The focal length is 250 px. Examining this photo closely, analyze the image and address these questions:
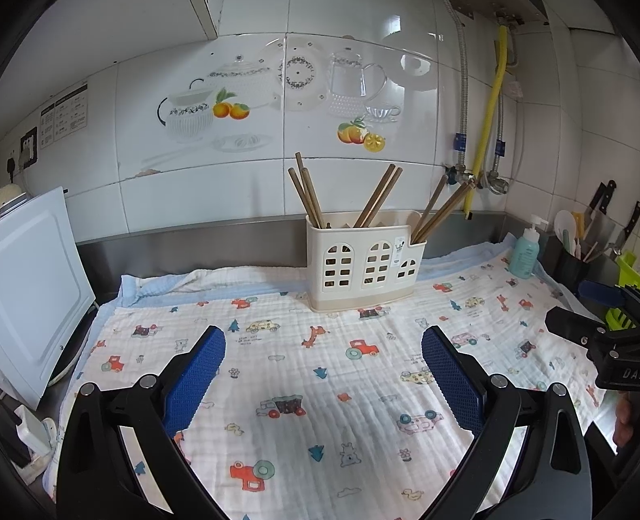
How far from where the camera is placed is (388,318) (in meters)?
0.372

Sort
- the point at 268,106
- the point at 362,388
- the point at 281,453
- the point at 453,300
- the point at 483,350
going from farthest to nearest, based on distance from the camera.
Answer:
1. the point at 453,300
2. the point at 268,106
3. the point at 483,350
4. the point at 362,388
5. the point at 281,453

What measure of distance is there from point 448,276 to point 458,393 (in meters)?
0.472

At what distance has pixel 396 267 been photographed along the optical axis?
383 mm

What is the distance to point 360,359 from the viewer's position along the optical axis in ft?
1.000

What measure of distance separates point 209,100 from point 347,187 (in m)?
0.308

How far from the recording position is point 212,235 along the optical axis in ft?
1.382

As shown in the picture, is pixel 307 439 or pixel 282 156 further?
pixel 282 156

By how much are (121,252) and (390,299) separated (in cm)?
52.9

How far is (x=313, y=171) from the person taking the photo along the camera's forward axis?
44.0cm

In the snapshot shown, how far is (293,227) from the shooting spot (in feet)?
1.481

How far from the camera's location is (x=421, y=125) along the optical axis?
439mm

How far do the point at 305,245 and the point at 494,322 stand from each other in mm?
379

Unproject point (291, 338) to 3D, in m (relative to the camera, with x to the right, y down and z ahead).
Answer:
(-0.041, 0.110, 0.337)

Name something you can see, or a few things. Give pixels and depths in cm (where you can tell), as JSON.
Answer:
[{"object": "white appliance", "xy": [33, 288]}, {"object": "cream utensil holder", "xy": [363, 266], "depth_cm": 36.3}]

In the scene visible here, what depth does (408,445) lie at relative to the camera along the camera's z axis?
19.1 cm

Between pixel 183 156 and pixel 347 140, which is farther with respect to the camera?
pixel 347 140

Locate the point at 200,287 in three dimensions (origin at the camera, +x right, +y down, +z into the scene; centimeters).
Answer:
(-21.8, 5.0, 41.7)
